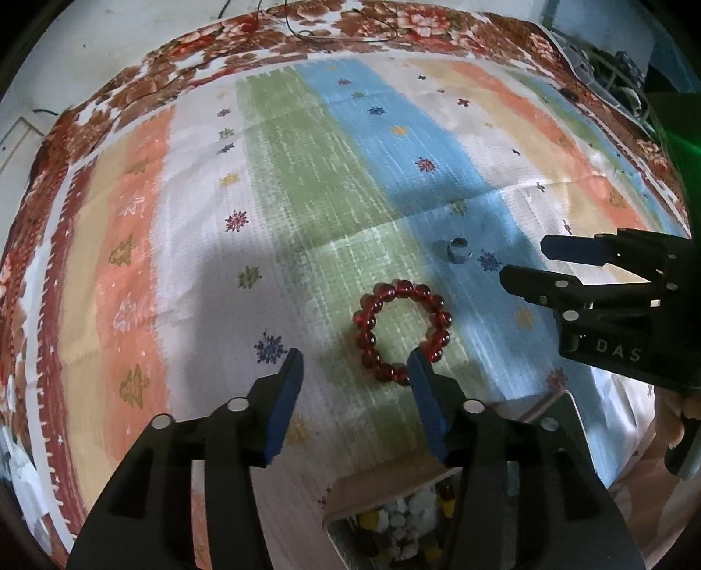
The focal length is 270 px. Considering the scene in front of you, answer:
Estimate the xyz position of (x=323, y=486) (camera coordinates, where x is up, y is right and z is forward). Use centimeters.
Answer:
(-12.9, -2.0, 14.1)

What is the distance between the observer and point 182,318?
0.179 m

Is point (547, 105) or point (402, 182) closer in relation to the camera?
point (402, 182)

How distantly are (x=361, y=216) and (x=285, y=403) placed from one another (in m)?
0.168

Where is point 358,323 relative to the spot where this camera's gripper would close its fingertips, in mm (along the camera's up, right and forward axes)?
(11, 2, 55)

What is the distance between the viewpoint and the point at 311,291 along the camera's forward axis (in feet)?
0.638

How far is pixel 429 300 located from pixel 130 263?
0.278 meters

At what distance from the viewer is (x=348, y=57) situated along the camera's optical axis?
38.0 centimetres

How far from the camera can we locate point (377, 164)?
0.248m

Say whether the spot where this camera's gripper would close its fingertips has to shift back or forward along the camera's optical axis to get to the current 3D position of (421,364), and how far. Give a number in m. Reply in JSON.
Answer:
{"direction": "back", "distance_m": 0.023}

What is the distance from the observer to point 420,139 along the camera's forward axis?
0.266m

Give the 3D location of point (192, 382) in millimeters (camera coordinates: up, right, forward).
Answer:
(-67, -118, 161)

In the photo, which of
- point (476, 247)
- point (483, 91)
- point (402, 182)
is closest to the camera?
point (476, 247)

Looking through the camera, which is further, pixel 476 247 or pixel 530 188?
pixel 530 188

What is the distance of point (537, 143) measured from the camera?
0.292m

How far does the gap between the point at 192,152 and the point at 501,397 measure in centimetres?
41.2

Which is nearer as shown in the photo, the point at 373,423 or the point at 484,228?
the point at 373,423

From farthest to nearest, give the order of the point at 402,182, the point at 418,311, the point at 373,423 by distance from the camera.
the point at 402,182, the point at 418,311, the point at 373,423

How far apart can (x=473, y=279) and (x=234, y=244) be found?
0.199 metres

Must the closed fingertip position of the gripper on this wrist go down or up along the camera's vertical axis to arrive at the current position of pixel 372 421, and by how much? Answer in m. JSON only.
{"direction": "down", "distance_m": 0.051}

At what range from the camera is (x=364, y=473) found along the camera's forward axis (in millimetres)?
141

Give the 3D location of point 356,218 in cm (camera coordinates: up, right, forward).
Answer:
(5.9, 0.1, 22.1)

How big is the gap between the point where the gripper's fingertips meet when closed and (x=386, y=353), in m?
0.055

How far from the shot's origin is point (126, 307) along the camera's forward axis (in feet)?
0.588

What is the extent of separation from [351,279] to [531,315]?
153 mm

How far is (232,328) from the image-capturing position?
0.180m

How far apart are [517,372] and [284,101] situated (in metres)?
0.417
